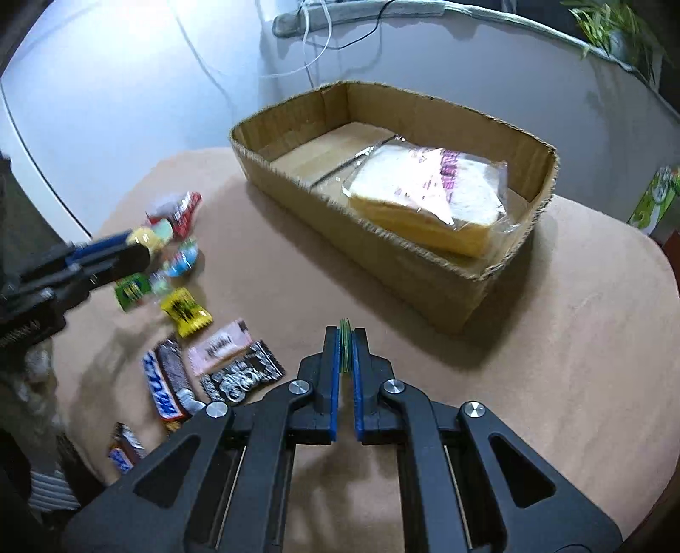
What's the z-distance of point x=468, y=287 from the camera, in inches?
About 3.9 inches
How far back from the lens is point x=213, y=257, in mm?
About 207 millimetres
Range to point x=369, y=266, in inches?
About 6.2 inches
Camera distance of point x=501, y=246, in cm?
About 13.6 centimetres
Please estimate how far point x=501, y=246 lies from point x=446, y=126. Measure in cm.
About 14.8 centimetres
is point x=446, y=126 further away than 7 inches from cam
Yes
